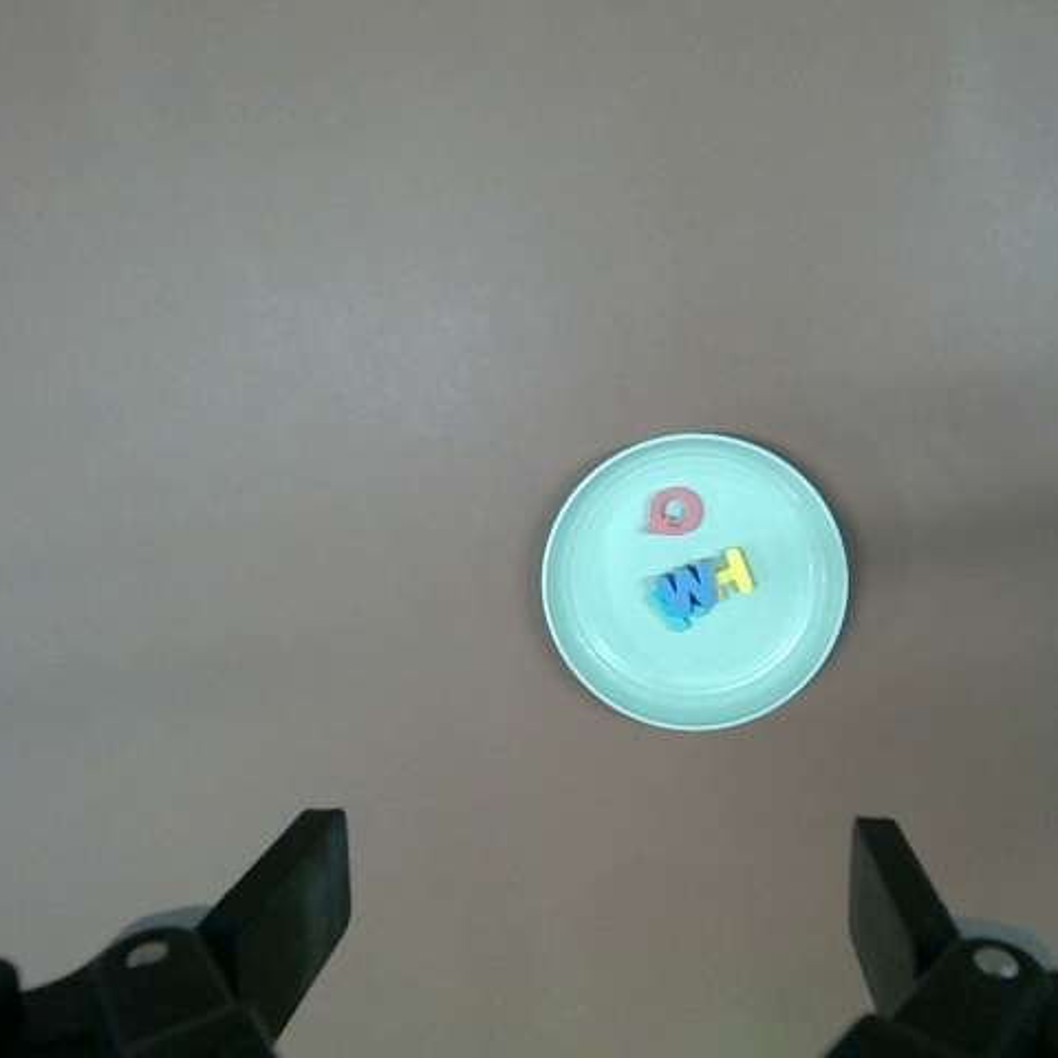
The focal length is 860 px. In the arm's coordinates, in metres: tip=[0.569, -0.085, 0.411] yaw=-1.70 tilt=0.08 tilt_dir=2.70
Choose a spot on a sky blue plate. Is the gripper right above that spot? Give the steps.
Sky blue plate: pixel (748, 649)
Spot straight below the gripper: (654, 530)
Gap right in the image ≈ 0.062 m
Gap up in the image ≈ -0.084 m
Image right, in the arm's axes = (cos(yaw), sin(yaw)) = (cos(-1.70), sin(-1.70)) = (-0.129, -0.992)
Image up, in the arm's axes = (-sin(yaw), cos(yaw)) = (0.992, -0.129)
Move = gap right × image right + gap up × image up = 0.062 × (-0.129, -0.992) + (-0.084) × (0.992, -0.129) = (-0.091, -0.051) m
New position = tip + move = (0.569, -0.085) + (-0.091, -0.051) = (0.478, -0.136) m
Distance to move = √((-0.091)² + (-0.051)²) = 0.104 m
Lined up (within 0.02 m)? 0.104 ≥ 0.02, so no
